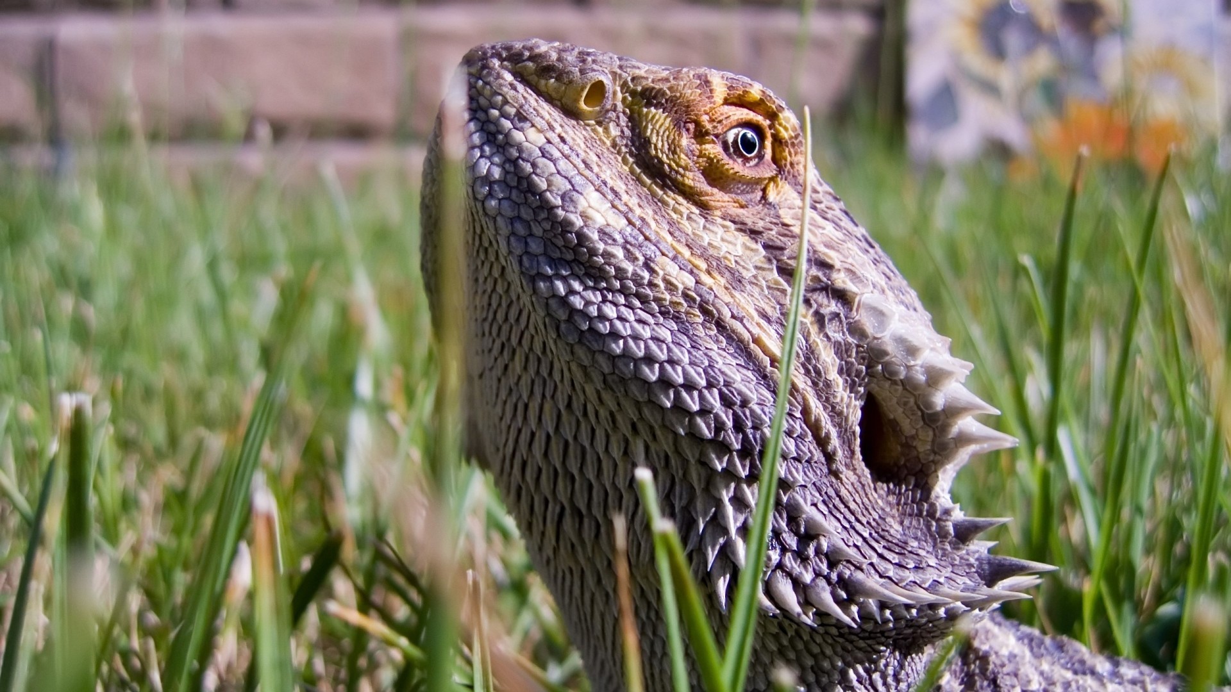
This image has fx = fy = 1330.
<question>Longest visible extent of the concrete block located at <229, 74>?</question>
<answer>290 millimeters</answer>
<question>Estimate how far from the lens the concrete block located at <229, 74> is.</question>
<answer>1145 millimeters</answer>
